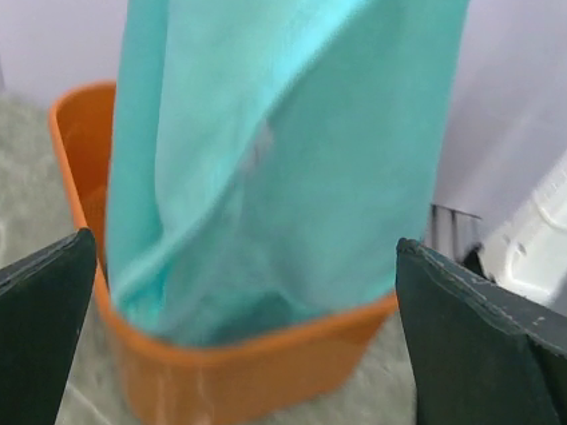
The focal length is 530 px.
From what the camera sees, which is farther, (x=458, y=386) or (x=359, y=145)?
(x=359, y=145)

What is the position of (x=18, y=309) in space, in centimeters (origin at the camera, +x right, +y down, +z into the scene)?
(-5.3, 1.9, 10.4)

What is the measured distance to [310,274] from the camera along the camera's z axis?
1.218 ft

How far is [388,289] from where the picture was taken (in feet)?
1.368

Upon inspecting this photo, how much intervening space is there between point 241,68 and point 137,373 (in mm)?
256

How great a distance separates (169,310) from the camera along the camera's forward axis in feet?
1.123

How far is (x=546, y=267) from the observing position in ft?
1.471

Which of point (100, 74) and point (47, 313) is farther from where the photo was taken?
point (100, 74)

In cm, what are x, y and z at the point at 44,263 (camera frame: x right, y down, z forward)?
(-5.4, 1.2, 11.6)

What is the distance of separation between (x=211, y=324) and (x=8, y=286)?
28.5cm

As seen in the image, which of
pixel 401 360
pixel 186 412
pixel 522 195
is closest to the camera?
pixel 186 412

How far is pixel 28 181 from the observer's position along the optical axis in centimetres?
68.3

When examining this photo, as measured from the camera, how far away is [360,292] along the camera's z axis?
40.1 cm

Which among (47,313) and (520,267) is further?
(520,267)

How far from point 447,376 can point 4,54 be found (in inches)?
35.27

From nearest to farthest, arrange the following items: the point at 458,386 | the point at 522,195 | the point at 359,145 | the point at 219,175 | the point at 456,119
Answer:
the point at 458,386 → the point at 219,175 → the point at 359,145 → the point at 456,119 → the point at 522,195

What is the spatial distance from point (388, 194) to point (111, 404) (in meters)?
0.324

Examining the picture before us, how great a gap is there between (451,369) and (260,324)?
0.994ft

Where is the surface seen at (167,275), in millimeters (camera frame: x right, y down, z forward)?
(-72, 39, 323)

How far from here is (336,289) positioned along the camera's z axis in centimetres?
38.9

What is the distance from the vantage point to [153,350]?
0.340 m

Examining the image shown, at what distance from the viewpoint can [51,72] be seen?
2.663ft

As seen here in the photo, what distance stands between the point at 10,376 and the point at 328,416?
0.456 metres
